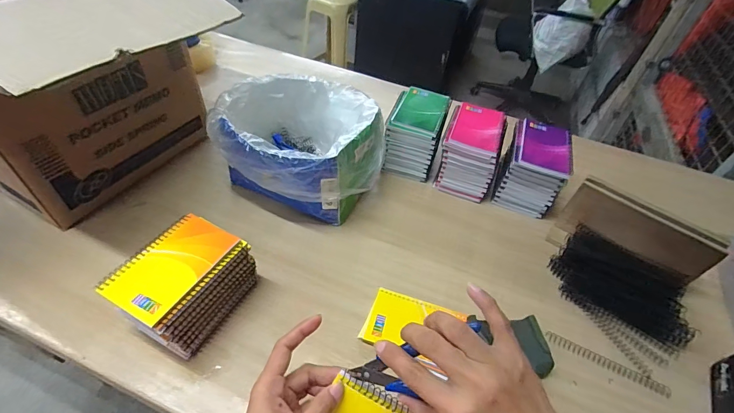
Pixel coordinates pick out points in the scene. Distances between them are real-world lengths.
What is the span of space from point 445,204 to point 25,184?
62.6 cm

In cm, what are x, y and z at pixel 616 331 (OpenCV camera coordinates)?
(35.5, 17.8, 51.3)

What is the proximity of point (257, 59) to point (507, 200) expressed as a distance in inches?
30.62

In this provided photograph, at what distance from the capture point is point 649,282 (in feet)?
1.755

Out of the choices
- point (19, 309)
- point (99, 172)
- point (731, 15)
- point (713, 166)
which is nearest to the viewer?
point (19, 309)

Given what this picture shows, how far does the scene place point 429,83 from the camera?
8.838 ft

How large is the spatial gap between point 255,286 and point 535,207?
493 millimetres

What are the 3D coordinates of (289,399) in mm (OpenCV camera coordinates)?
(-70, 175, 326)

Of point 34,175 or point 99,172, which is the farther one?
point 99,172

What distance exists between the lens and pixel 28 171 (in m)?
0.474

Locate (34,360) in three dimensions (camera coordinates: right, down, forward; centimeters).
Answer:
(-120.4, 55.7, 130.5)

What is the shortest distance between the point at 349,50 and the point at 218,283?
2.481 metres

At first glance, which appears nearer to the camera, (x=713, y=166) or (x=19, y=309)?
(x=19, y=309)

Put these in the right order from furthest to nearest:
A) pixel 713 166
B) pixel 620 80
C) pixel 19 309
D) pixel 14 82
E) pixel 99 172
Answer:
pixel 620 80 > pixel 713 166 > pixel 99 172 > pixel 19 309 > pixel 14 82

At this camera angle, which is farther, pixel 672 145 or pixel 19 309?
pixel 672 145

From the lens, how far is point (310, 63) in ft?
3.382

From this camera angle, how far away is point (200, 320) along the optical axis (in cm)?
41.7

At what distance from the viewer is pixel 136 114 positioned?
568 mm

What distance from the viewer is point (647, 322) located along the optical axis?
1.710 ft

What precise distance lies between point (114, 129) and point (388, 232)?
1.480 ft

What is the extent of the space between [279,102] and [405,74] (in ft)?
7.347

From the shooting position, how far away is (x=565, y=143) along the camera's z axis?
0.633m

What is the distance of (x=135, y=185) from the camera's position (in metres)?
0.620
